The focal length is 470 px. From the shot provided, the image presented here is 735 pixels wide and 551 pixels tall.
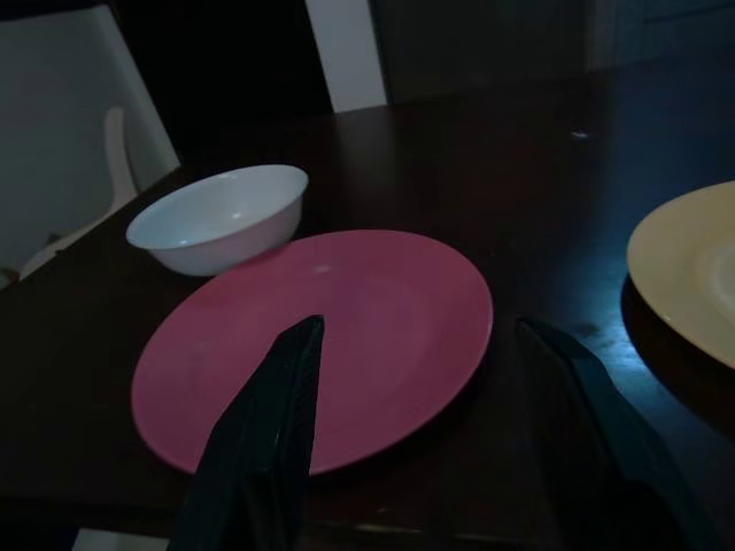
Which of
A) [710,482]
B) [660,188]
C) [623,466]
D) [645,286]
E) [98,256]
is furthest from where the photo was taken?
[98,256]

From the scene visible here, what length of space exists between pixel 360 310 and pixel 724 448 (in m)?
0.19

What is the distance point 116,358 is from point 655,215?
0.36 meters

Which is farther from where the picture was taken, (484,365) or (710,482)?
(484,365)

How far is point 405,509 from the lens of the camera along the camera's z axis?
7.15 inches

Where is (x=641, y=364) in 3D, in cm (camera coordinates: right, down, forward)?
(13.0, 4.6, 21.8)

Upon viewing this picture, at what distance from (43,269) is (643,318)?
0.55m

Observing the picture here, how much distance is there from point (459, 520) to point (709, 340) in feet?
0.44

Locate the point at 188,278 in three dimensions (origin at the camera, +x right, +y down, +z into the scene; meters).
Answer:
(-0.151, 0.010, 0.392)

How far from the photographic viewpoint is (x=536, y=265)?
0.30 meters

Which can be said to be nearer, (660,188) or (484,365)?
(484,365)

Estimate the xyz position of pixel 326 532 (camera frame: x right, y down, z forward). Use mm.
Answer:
(-16, 107, 186)

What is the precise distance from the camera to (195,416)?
234 millimetres

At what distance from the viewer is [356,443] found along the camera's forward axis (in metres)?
0.19

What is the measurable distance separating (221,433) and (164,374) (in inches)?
8.47

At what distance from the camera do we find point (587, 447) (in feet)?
0.24

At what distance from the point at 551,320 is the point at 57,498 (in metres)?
0.27

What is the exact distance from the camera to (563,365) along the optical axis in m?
0.08

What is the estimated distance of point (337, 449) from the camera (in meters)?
0.19

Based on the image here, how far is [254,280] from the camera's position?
1.125 ft

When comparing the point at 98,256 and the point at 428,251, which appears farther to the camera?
the point at 98,256

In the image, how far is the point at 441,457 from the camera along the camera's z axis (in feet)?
0.65

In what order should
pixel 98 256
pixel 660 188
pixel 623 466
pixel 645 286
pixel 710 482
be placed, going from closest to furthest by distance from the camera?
pixel 623 466 < pixel 710 482 < pixel 645 286 < pixel 660 188 < pixel 98 256
